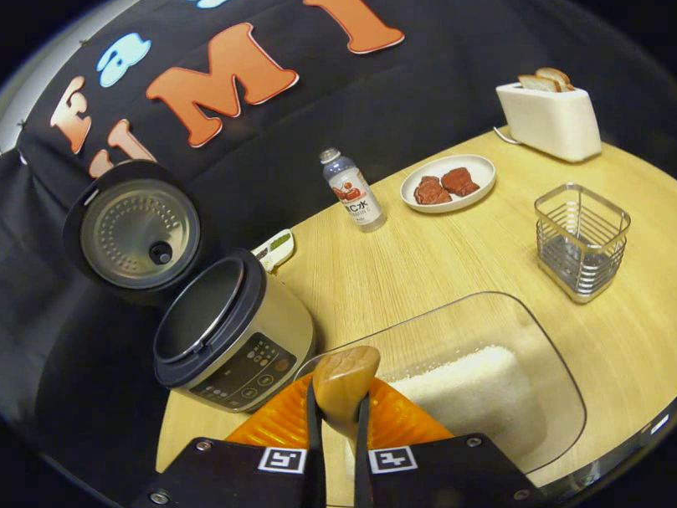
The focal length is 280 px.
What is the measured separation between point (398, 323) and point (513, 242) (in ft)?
0.676

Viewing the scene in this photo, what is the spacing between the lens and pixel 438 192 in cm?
48.9

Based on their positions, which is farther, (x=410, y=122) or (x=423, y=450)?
(x=410, y=122)

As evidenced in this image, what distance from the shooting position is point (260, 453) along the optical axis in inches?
2.43

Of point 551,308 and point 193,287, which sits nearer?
point 551,308

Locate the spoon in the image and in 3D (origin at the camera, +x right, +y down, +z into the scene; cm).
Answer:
[346, 379], at (0.3, 6.4, 10.9)

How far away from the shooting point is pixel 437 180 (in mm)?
528

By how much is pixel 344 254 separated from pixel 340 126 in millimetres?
394

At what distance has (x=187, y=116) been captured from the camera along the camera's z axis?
562mm

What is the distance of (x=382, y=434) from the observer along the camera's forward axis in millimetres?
85

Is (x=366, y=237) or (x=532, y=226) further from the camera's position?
(x=366, y=237)

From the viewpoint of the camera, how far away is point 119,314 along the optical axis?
2.380 ft

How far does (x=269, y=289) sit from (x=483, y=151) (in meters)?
0.602

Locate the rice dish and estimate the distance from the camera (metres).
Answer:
(467,371), 0.226 metres

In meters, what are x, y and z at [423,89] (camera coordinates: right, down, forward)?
(0.224, -0.492, 0.554)

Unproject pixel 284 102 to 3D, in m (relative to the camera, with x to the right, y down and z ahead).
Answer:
(-0.136, -0.440, 0.575)

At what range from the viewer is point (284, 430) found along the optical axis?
8.3 centimetres

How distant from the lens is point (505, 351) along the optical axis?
21.7 cm

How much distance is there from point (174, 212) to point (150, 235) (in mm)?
63
